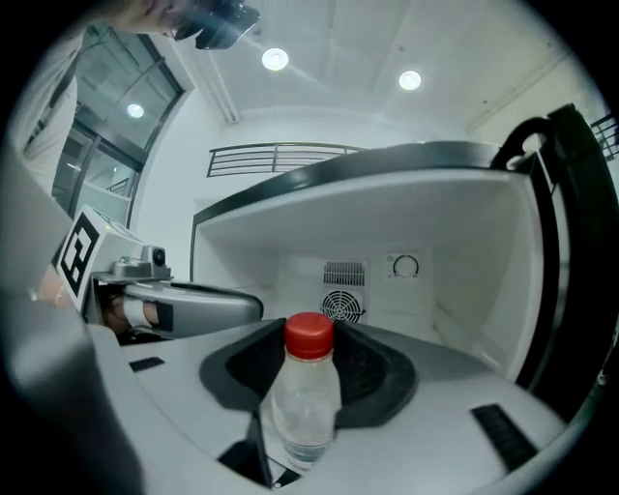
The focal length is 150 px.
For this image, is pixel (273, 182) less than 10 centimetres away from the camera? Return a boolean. False
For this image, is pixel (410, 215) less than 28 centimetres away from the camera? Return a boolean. True
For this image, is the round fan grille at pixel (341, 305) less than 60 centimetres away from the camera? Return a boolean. True
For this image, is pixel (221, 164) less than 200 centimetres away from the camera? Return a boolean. False
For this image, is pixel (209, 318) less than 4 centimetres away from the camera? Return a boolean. False
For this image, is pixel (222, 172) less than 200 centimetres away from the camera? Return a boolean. False
